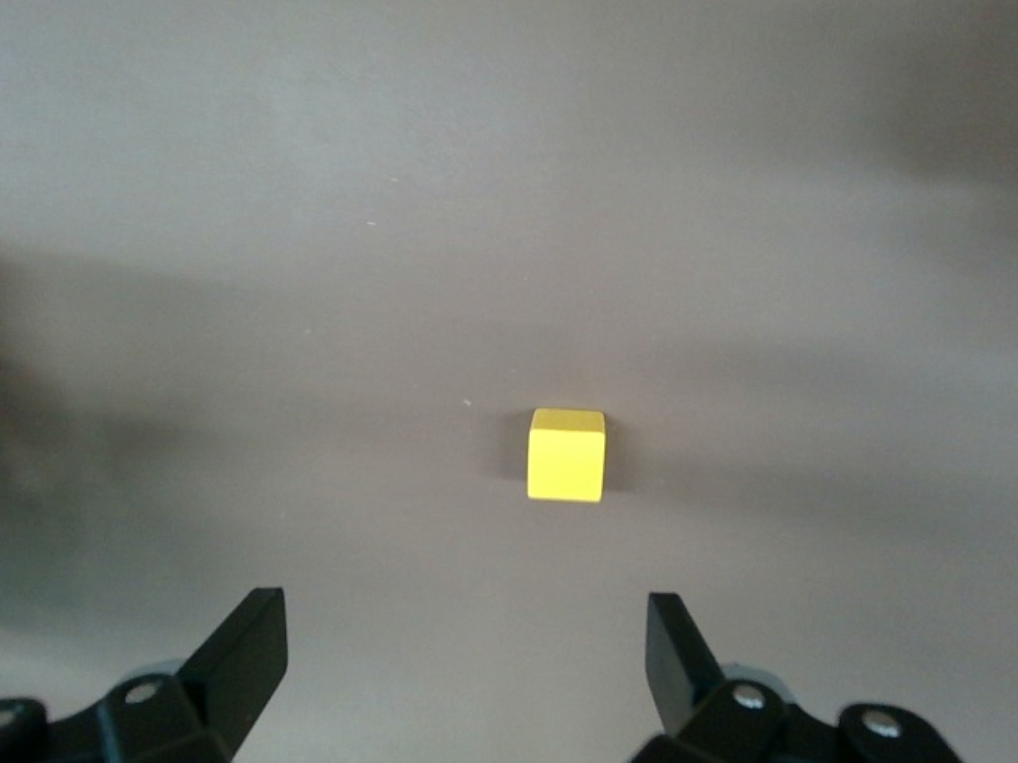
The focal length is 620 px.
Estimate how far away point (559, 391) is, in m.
0.445
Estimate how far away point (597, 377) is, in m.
0.439
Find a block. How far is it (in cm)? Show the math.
Location: (568, 455)
Endpoints: (564, 502), (569, 410)
Apparent size = sqrt((569 - 564)**2 + (502 - 410)**2) = 92 px
Physical size ~ 6.5 cm
Distance = focal length * physical size / apparent size = 620 * 6.5 / 92 = 43.8 cm
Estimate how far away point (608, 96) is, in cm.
39.0
